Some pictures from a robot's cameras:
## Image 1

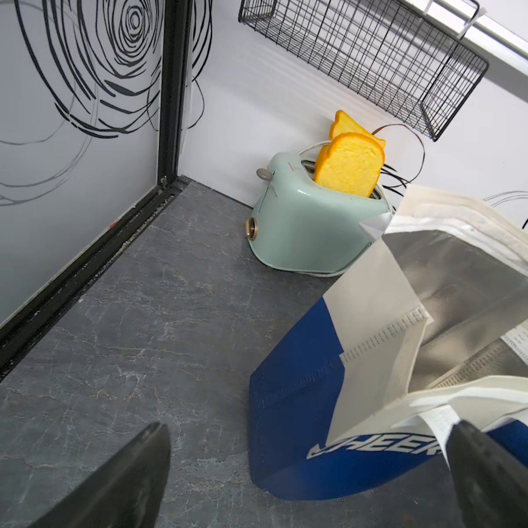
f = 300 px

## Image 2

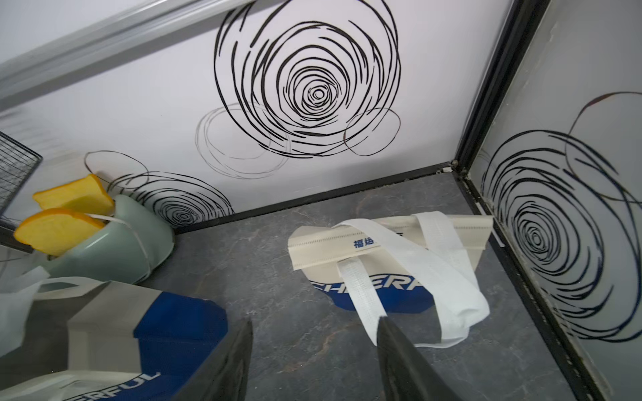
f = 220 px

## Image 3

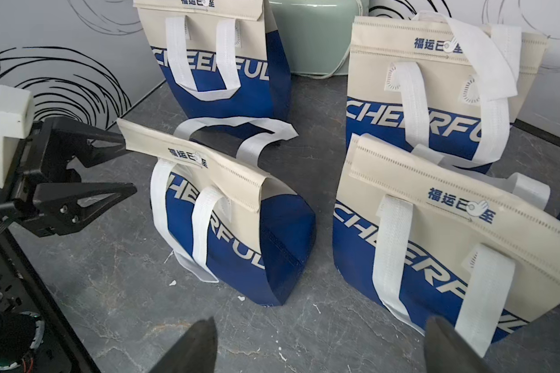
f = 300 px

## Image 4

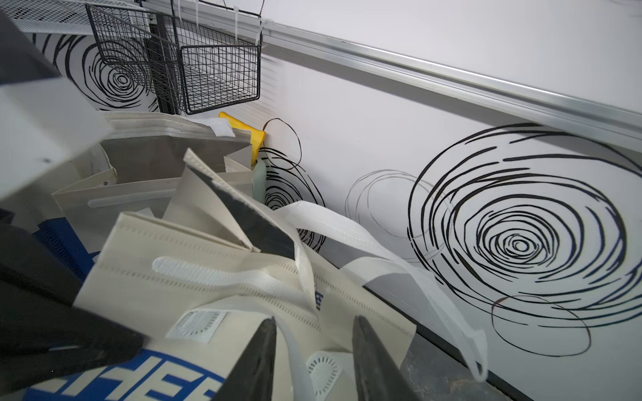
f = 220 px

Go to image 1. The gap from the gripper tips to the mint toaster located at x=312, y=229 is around 16 in.
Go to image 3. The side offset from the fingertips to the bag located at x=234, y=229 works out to 3 in to the left.
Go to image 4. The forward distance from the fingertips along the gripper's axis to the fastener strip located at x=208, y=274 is 1 in.
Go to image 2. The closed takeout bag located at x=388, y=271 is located 8 in from the end effector's fingertips.
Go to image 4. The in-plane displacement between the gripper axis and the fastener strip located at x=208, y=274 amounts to 2 in to the left and 0 in up.
